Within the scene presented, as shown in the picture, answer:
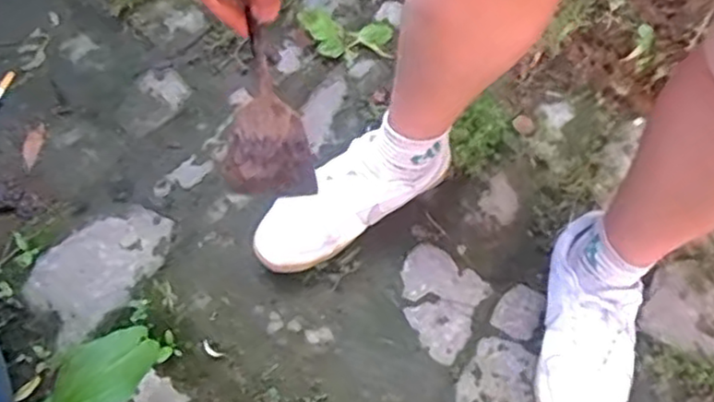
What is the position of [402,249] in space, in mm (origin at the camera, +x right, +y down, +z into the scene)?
(56, 59, 877)

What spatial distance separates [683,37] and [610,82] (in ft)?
0.455

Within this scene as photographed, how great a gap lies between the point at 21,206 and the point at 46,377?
0.730 ft

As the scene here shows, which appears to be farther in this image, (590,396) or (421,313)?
(421,313)

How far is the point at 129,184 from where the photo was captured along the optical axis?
900 mm

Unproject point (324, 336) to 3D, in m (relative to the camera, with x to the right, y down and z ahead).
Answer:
(-0.038, 0.155, 0.821)

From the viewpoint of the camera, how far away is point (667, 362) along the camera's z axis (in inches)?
31.88

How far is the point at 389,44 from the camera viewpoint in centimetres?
102.5

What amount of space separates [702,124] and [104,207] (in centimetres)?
66.7

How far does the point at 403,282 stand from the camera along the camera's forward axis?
2.812ft

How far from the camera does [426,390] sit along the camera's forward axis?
0.798 m

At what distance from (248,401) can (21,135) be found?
46.0 cm

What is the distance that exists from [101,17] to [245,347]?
52.9 centimetres

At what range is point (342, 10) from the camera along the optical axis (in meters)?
1.041

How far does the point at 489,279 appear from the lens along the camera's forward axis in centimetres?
86.6

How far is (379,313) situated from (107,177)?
38.3 centimetres

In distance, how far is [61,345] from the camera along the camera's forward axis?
0.793 metres

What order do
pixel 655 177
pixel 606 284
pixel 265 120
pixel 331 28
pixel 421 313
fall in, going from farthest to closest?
pixel 331 28 → pixel 421 313 → pixel 606 284 → pixel 655 177 → pixel 265 120

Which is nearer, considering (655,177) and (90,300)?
(655,177)

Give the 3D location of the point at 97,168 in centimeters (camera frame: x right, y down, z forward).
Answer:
(-33.0, -4.2, 90.9)

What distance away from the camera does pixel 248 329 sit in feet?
2.696

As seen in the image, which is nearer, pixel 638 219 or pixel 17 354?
pixel 638 219

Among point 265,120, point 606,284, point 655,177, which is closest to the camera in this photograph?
point 265,120
